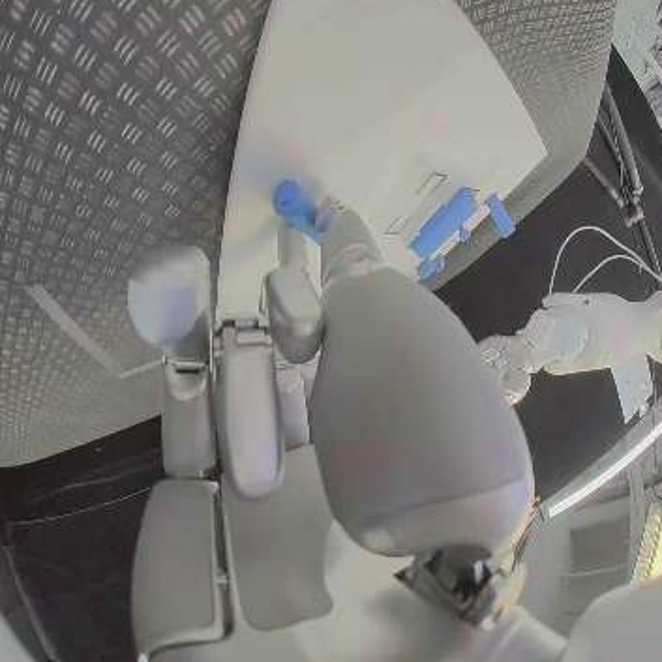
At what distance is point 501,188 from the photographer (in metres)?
0.246

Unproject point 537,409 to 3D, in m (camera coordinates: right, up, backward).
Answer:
(0.885, -0.308, -0.862)

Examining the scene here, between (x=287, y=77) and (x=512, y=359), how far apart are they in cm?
41.2

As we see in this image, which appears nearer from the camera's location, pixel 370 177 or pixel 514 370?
pixel 370 177

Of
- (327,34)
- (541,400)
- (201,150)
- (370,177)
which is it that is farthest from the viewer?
(541,400)

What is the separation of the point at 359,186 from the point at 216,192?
0.076m

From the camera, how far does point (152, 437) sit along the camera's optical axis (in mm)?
761

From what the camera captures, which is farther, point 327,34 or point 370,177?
point 370,177

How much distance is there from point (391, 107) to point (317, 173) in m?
0.042

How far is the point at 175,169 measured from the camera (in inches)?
3.03

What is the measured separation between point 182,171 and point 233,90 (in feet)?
0.106

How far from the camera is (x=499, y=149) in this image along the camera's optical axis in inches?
6.36

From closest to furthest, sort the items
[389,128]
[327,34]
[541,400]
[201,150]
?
[327,34]
[201,150]
[389,128]
[541,400]

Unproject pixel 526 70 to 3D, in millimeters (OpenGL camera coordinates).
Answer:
(126, 133, -95)

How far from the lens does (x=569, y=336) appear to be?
0.281 meters

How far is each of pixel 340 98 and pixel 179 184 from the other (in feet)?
0.226

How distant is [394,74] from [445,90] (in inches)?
1.45

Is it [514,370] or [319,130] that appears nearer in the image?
[319,130]

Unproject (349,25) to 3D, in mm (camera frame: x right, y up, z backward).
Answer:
(4, 76, -55)

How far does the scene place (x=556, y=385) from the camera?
32.04 inches

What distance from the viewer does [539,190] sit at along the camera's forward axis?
14.70 inches

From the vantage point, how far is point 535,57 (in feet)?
0.282

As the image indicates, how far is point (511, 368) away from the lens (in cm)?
32.8
